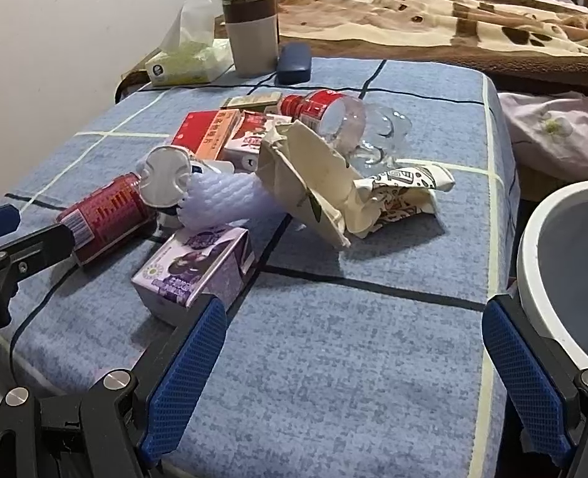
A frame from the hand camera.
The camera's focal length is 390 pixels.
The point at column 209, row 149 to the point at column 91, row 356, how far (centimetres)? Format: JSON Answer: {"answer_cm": 20.8}
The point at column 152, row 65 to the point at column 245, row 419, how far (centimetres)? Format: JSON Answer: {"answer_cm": 60.2}
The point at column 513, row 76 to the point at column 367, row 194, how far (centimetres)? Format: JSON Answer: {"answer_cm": 50.9}
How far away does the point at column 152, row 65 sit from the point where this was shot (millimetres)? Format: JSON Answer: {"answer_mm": 592}
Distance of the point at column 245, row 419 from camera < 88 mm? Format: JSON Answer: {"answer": false}
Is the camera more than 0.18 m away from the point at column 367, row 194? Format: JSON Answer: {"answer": true}
